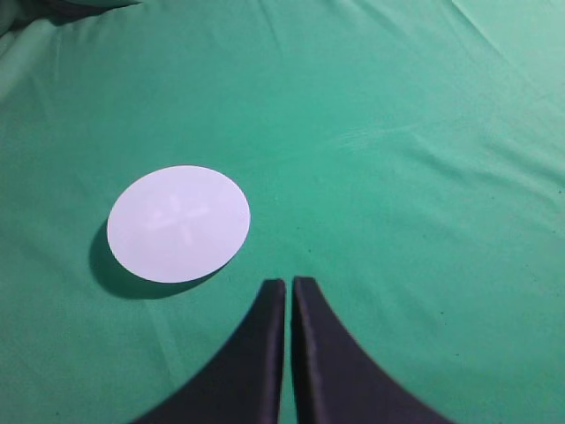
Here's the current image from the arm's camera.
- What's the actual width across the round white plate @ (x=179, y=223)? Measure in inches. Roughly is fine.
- Something like 5 inches.
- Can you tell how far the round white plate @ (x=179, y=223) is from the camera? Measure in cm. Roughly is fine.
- 37 centimeters, roughly.
